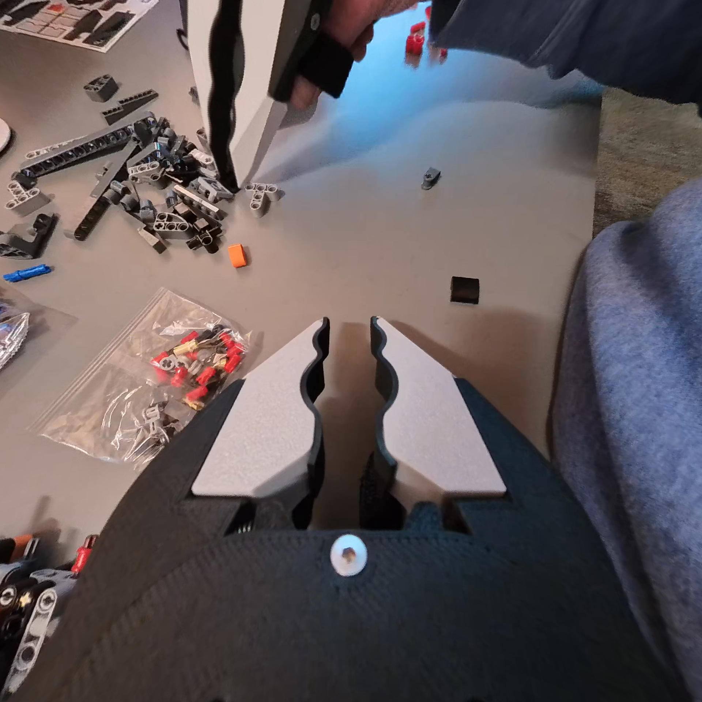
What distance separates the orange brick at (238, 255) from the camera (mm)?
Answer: 186 mm.
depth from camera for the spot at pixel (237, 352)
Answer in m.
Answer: 0.167 m.
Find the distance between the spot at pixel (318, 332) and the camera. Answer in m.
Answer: 0.119 m.
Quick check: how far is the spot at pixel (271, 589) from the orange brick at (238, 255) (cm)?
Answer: 18.1 cm.
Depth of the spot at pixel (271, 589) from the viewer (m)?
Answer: 0.045 m.
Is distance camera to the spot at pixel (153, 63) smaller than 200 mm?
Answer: No.
